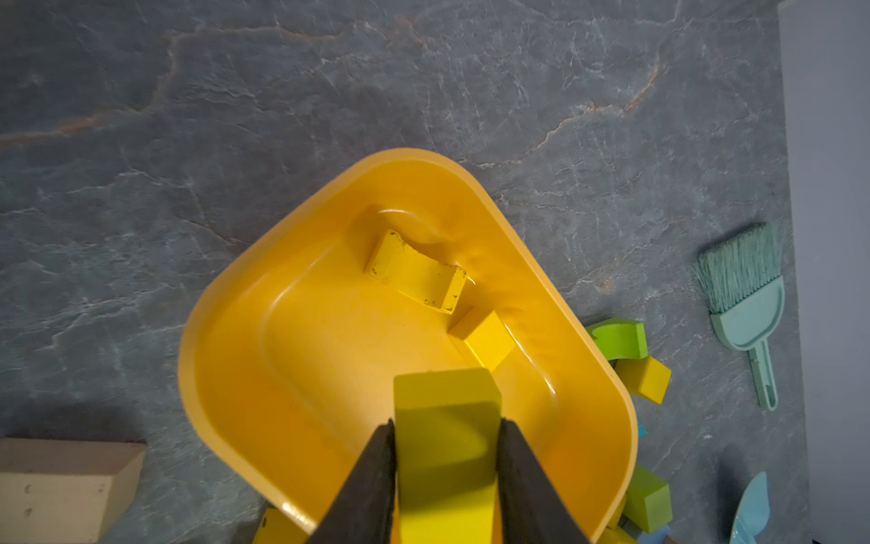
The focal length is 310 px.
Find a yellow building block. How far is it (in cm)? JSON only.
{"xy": [448, 405], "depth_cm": 7.9}
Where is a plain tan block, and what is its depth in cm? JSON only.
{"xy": [98, 480], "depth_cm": 13.8}
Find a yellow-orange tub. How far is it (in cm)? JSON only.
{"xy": [300, 338], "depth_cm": 18.9}
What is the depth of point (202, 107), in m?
0.18
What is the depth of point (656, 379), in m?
0.25
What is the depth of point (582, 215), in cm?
26.7
